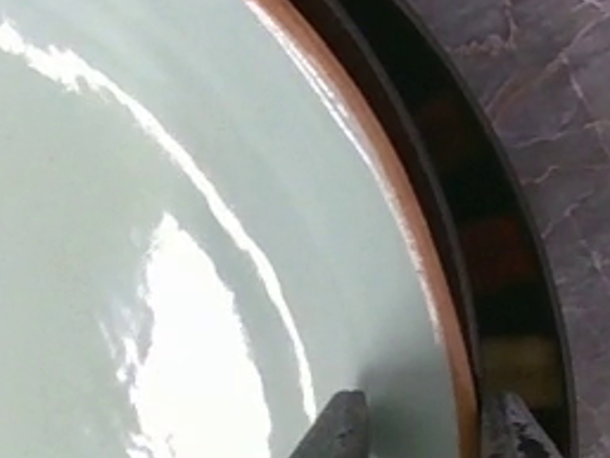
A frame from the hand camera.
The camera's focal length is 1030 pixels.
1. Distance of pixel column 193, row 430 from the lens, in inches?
Approx. 6.7 in
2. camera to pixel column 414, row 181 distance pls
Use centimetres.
Approx. 14.2 cm
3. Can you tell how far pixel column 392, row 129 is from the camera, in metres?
Approx. 0.142 m
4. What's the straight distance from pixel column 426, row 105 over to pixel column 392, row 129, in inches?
Approx. 0.8 in
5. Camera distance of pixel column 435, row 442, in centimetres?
Approx. 14.4 cm
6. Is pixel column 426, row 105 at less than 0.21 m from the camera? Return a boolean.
True
